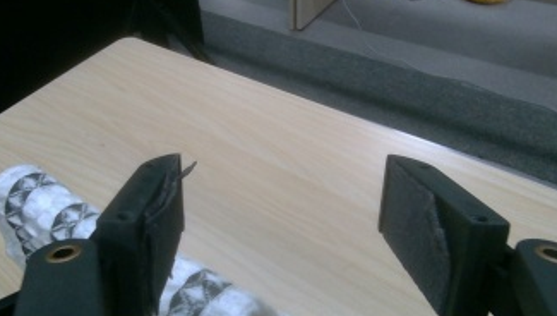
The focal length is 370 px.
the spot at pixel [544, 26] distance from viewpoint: 1699mm
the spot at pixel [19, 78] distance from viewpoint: 1118mm
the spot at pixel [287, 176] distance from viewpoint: 415mm
